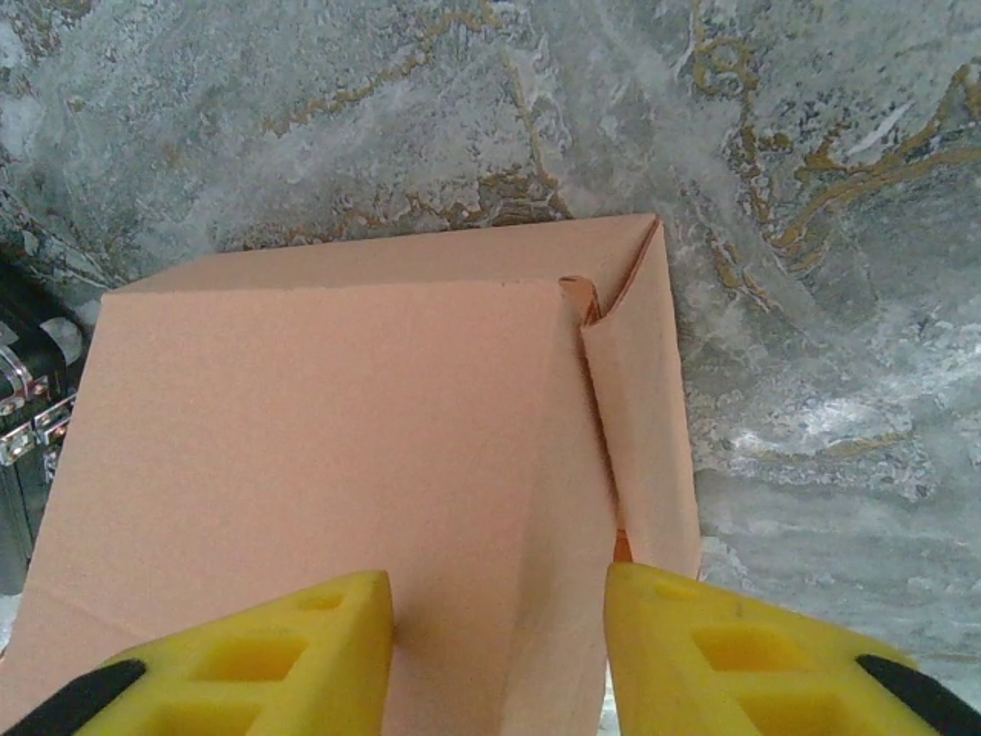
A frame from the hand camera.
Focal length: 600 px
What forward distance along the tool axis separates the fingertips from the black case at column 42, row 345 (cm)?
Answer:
16.5 centimetres
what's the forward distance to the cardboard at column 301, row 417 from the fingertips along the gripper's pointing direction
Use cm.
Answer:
3.1 centimetres
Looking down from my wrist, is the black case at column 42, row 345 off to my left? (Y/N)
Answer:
Y
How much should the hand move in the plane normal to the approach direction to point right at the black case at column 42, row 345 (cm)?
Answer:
Left by 19.4 centimetres, down by 2.8 centimetres
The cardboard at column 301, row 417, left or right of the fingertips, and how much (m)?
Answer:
Left by 0.038 metres
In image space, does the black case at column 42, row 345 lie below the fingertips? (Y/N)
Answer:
N
